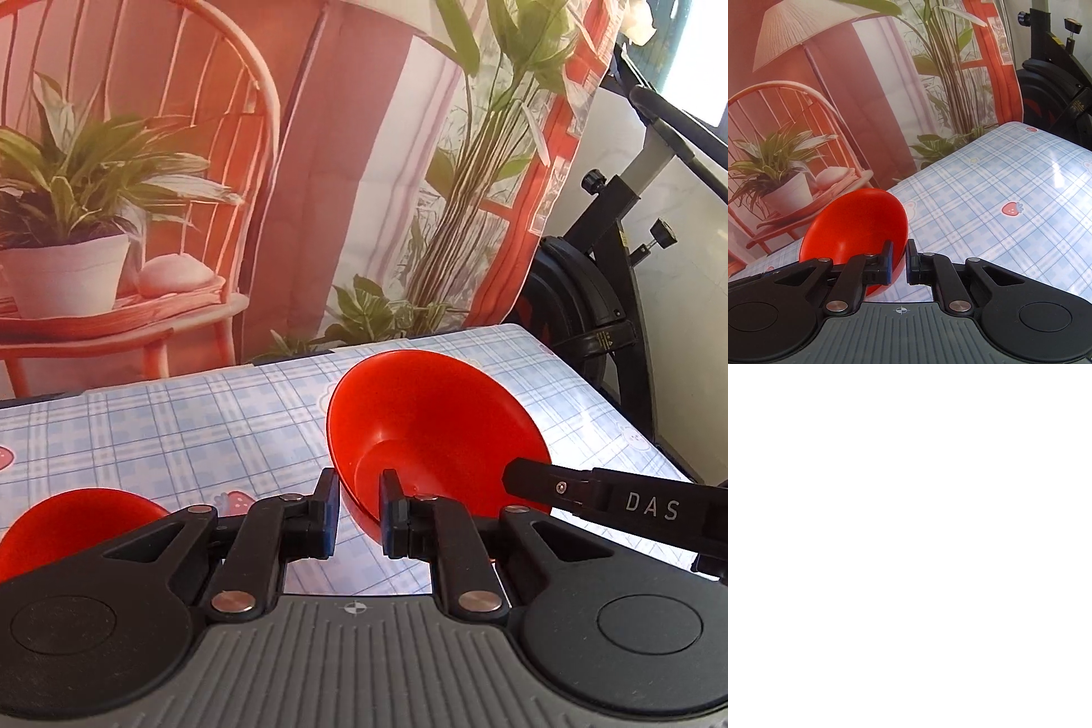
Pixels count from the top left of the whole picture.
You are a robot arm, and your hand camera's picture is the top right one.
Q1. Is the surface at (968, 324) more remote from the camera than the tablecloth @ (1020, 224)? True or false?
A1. False.

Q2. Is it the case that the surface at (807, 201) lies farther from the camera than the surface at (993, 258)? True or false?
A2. True.

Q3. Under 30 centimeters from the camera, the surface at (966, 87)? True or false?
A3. False.

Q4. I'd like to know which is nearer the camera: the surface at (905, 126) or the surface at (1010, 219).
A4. The surface at (1010, 219).

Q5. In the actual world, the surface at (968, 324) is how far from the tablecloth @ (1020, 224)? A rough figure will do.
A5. 23 centimeters.

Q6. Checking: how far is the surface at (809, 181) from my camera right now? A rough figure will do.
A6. 48 centimeters.

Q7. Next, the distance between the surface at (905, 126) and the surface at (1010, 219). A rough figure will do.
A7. 35 centimeters.

